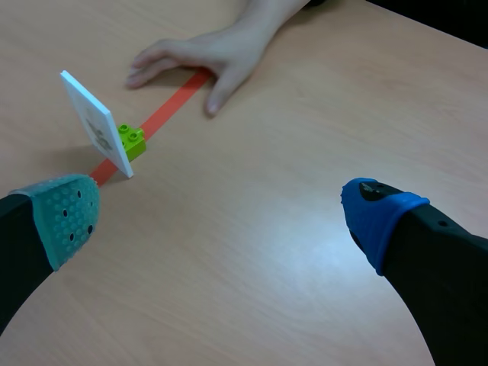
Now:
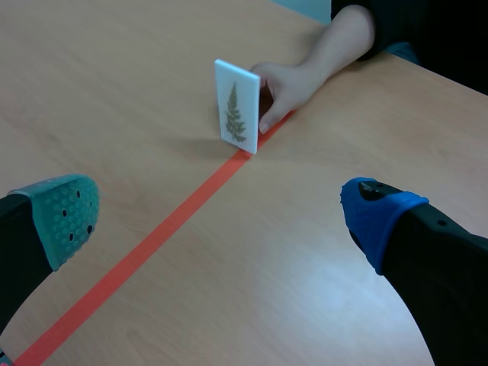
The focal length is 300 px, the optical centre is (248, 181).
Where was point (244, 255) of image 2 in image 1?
[187, 193]
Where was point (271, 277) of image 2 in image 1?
[216, 212]
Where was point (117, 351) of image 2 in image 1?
[53, 301]
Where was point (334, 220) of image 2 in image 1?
[279, 152]
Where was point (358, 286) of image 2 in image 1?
[306, 212]
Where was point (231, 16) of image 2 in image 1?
out of view
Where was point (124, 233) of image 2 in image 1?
hidden
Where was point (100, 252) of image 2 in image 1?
hidden
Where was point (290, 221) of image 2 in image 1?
[235, 156]
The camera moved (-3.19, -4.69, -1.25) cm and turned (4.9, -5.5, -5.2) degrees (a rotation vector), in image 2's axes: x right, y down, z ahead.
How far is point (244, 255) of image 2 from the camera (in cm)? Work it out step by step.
Match in image 1: (187, 193)
Lens distortion: small
Corrected for the turn = (187, 193) rotated by (-4.9, 5.5, 5.2) degrees = (214, 214)
Disparity in y = 214 - 255 = -41 px
Pixels from centre = 214 - 181 = 33 px
Depth = (focal length × move down - pixels from centre × move ahead) / disparity = (300 × (-4.69) - 33 × (-1.25)) / (-41) = (-1407 - (-41.25)) / (-41) = -1365.75 / (-41) = 33.3 cm
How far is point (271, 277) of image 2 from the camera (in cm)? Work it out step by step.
Match in image 1: (216, 212)
Lens distortion: small
Corrected for the turn = (216, 212) rotated by (-4.9, 5.5, 5.2) degrees = (241, 236)
Disparity in y = 236 - 277 = -41 px
Pixels from centre = 236 - 181 = 55 px
Depth = (focal length × move down - pixels from centre × move ahead) / disparity = (300 × (-4.69) - 55 × (-1.25)) / (-41) = (-1407 - (-68.75)) / (-41) = -1338.25 / (-41) = 32.6 cm
